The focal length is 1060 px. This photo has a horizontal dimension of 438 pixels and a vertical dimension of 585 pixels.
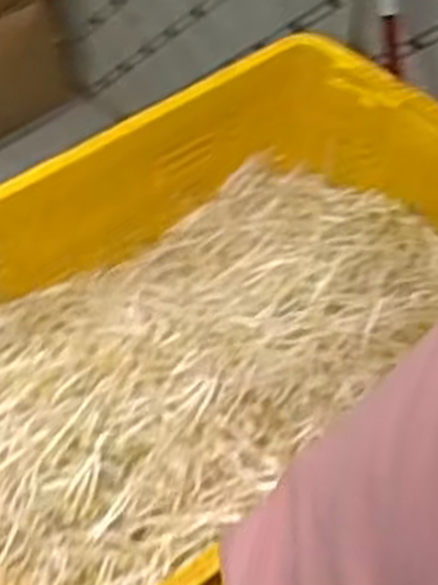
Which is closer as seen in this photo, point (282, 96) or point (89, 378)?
point (89, 378)

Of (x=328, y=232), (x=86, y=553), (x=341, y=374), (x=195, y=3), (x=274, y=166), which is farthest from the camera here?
(x=195, y=3)

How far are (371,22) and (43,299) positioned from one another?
0.811m

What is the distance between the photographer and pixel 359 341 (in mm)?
879

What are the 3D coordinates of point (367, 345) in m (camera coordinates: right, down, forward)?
(0.122, 0.043, 0.880)

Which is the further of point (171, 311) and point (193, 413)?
point (171, 311)

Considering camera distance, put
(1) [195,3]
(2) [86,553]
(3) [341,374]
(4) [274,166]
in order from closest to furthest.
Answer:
1. (2) [86,553]
2. (3) [341,374]
3. (4) [274,166]
4. (1) [195,3]

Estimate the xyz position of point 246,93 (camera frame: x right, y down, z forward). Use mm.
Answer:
(27, -196, 1031)

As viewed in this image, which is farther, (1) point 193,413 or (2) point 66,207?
(2) point 66,207

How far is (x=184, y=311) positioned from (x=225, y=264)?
108 mm

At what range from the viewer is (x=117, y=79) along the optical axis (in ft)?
7.574

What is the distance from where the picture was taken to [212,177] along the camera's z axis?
3.521 feet

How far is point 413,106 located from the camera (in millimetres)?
961

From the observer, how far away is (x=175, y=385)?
84.2 cm

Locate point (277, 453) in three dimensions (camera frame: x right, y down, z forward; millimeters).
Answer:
(44, 121, 812)

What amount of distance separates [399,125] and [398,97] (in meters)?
0.026

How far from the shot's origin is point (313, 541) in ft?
0.990

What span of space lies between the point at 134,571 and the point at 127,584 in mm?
10

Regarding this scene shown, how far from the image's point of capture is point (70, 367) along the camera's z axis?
890mm

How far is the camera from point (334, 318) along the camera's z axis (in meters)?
0.891

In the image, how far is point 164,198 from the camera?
3.461 feet

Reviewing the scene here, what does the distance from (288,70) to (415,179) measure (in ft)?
0.545

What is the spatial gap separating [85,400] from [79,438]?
37 mm
